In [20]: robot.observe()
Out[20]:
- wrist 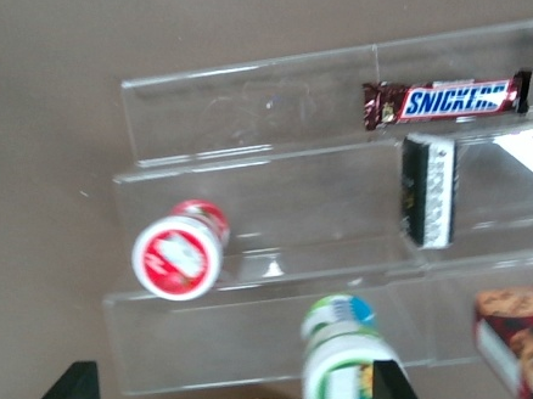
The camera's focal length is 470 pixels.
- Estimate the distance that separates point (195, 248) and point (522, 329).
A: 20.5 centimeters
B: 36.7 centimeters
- A: 20.5 centimeters
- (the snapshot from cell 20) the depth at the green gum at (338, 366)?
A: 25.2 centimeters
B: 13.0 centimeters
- A: 25.2 centimeters
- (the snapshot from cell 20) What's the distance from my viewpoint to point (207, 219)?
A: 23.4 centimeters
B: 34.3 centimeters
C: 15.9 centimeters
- B: 34.3 centimeters
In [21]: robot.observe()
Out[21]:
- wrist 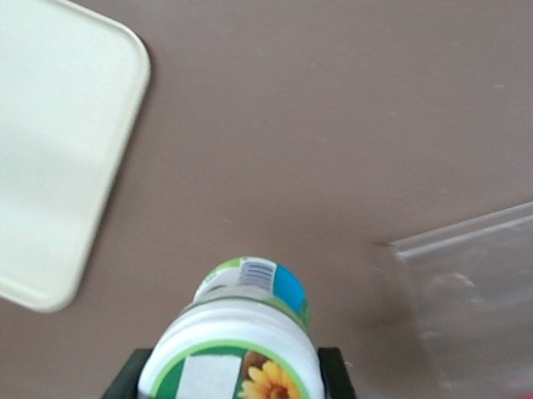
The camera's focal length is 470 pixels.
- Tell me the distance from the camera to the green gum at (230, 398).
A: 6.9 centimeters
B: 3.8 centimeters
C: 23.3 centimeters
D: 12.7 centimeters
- D: 12.7 centimeters
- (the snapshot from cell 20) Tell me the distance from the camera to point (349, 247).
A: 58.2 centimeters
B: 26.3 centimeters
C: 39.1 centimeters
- C: 39.1 centimeters
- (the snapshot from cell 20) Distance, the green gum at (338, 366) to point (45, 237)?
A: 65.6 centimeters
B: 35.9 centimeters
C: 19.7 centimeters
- B: 35.9 centimeters
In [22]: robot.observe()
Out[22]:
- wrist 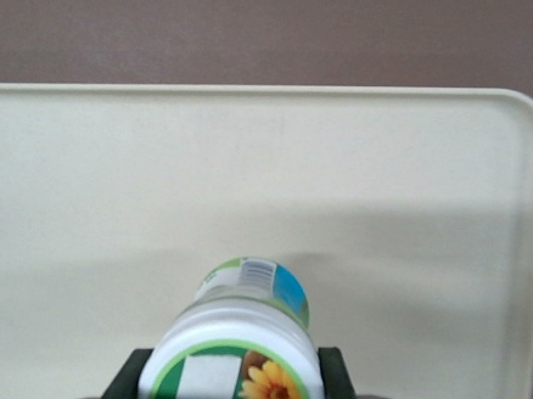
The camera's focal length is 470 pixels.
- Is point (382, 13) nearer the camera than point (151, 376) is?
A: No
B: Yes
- A: No
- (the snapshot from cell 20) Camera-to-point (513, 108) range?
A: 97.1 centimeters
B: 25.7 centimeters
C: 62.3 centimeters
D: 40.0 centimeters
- D: 40.0 centimeters
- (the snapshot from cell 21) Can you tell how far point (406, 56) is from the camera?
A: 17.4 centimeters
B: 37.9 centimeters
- B: 37.9 centimeters
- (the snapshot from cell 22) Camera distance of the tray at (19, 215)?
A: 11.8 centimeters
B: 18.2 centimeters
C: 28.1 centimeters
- C: 28.1 centimeters
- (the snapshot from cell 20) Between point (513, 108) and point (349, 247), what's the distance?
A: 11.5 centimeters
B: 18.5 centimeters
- B: 18.5 centimeters
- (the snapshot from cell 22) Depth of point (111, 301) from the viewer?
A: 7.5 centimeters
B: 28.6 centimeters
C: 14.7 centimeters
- B: 28.6 centimeters
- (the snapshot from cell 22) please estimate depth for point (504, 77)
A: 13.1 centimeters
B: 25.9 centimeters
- B: 25.9 centimeters
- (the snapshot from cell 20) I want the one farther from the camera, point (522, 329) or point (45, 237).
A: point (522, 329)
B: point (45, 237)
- B: point (45, 237)
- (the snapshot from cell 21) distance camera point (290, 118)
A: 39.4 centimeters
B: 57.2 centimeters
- A: 39.4 centimeters
